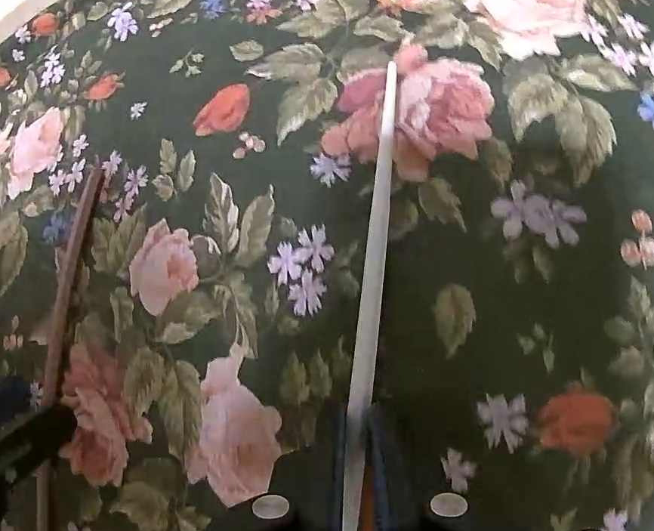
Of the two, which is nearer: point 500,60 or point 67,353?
point 500,60

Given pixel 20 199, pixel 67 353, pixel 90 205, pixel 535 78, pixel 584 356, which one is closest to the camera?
pixel 584 356

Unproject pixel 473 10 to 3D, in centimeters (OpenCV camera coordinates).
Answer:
(5.9, -10.7, 16.6)

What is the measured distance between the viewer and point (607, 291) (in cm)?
11.6

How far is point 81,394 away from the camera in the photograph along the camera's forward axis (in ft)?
0.548

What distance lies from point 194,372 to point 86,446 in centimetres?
6.3

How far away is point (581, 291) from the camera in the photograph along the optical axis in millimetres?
117

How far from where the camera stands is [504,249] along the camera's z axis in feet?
0.419

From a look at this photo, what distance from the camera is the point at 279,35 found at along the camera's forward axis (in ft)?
0.626

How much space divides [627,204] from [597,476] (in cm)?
8.2

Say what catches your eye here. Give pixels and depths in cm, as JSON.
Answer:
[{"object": "brown chopstick", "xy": [63, 288], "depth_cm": 18.6}, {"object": "white chopstick", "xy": [374, 256], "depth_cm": 13.9}]

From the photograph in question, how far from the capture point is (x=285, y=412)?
133 millimetres

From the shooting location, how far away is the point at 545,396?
0.111 metres

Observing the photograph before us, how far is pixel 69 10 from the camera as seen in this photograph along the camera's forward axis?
0.826 ft

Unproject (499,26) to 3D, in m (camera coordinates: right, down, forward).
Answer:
(0.067, -0.097, 0.160)

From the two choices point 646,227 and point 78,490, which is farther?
point 78,490

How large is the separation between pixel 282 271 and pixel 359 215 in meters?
0.030

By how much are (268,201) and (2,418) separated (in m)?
0.150
